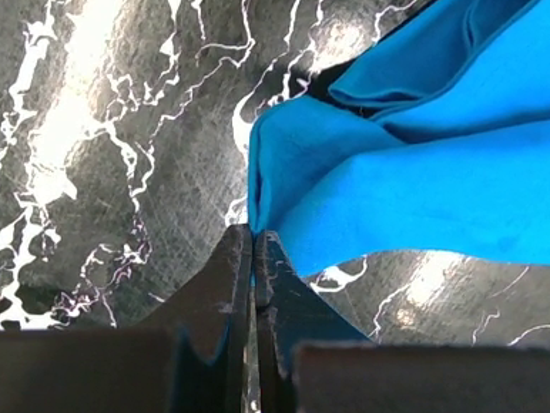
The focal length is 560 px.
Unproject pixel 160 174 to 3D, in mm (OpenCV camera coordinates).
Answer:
(-52, -15, 251)

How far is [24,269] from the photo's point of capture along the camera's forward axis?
26.9 centimetres

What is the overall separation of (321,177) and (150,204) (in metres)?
0.086

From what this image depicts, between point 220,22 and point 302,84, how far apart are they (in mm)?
43

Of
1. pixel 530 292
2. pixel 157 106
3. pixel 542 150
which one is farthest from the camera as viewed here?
pixel 530 292

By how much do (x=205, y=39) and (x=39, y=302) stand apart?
15.6cm

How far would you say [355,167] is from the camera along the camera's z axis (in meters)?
0.209

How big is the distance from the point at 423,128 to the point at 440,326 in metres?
0.123

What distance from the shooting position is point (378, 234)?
0.226 metres

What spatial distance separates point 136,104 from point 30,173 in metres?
0.059

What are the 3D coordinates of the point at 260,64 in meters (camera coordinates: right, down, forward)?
(-0.006, -0.060, 0.231)

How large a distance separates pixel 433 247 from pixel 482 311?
0.252 feet

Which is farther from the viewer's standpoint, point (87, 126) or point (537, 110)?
point (87, 126)

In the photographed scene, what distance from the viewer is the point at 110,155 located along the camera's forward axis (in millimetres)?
246

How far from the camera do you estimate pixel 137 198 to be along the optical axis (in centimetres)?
25.5

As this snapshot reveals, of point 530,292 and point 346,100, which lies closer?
point 346,100

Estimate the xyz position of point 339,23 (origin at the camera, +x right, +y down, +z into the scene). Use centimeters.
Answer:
(2.7, -7.6, 22.6)

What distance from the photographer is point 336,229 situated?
0.721 ft

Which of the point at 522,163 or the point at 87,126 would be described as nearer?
the point at 522,163

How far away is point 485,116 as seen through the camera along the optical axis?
0.716ft

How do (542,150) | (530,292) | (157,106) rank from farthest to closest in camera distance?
(530,292) > (157,106) > (542,150)

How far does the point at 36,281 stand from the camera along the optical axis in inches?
10.70

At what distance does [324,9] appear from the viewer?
0.223m
